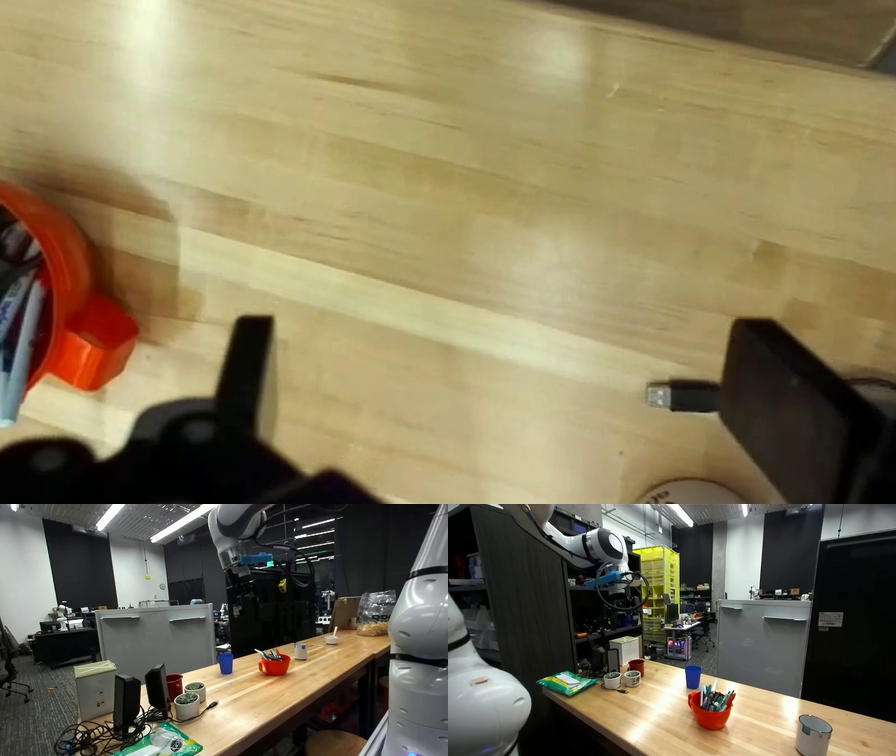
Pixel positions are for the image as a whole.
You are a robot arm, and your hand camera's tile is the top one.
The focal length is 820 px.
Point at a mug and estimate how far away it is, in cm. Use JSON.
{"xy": [68, 245], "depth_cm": 47.2}
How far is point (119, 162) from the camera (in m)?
0.51
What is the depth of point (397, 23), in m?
0.47
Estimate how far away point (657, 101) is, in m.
0.45
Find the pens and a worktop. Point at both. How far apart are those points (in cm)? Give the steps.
Pens: at (20, 353), depth ≈ 45.9 cm
Worktop: at (418, 189), depth ≈ 47.9 cm
Difference across the image ≈ 24.3 cm
Depth difference = 47.9 − 45.9 = 2.0 cm
Distance = √(difference across the image² + depth difference²) = √(24.3² + 2.0²) = 24.4 cm
